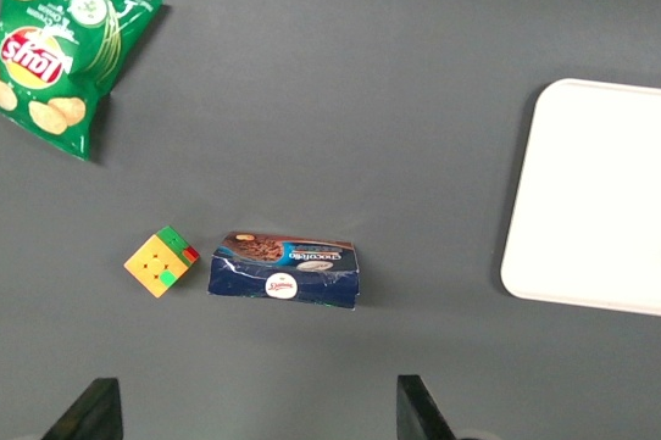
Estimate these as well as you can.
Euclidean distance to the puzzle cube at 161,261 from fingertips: 39.4 cm
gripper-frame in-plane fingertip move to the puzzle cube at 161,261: 13.1 cm to the left, 4.9 cm down
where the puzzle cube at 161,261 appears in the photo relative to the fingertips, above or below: above
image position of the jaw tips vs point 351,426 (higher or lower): higher
